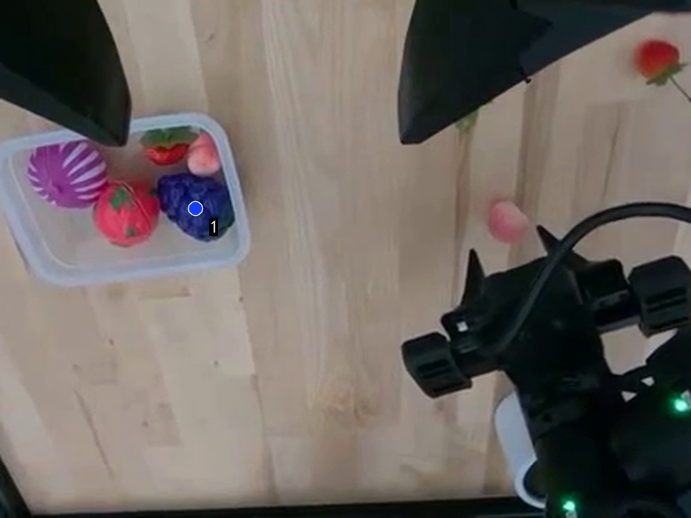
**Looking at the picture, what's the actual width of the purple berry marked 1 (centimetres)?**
4.8

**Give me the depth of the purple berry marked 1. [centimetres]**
39.7

